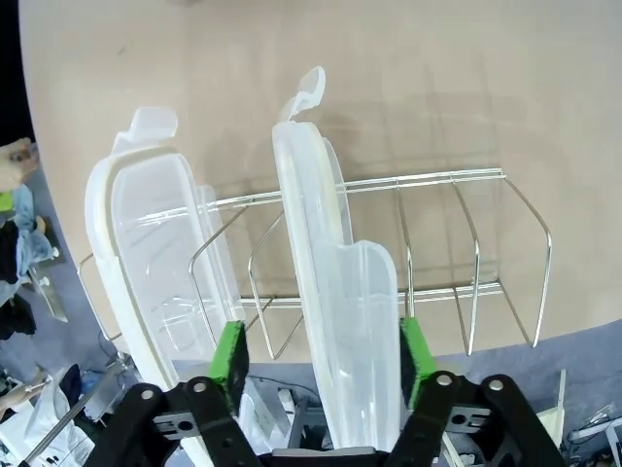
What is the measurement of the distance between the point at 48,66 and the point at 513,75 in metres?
0.43

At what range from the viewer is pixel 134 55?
248mm

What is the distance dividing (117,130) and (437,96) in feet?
0.88

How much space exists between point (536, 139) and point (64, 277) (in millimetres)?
2288

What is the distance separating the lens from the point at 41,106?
0.952 ft

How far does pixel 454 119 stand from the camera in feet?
0.70

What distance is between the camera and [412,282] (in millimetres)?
260

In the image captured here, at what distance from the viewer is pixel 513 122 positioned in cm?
20.4

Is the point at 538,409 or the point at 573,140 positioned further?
the point at 538,409

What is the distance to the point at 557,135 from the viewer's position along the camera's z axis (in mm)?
198

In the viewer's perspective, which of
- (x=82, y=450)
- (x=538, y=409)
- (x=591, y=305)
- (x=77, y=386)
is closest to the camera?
(x=591, y=305)

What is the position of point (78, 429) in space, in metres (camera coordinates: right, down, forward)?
(-1.491, 1.251, 1.654)

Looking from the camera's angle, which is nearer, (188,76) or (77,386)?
(188,76)

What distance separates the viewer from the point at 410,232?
0.25 m

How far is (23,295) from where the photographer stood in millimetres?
2038

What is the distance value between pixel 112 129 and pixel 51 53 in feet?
0.43

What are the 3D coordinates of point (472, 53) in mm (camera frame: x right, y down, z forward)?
(107, -119, 195)

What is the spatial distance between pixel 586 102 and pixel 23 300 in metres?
3.14

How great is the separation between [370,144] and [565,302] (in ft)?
0.69

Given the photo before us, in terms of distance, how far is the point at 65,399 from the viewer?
1.76m

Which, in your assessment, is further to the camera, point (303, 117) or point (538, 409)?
point (538, 409)

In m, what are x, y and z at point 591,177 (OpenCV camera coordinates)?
(0.207, -0.042, 0.200)

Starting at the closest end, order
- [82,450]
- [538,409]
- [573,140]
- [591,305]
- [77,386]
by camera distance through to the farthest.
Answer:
1. [573,140]
2. [591,305]
3. [538,409]
4. [82,450]
5. [77,386]
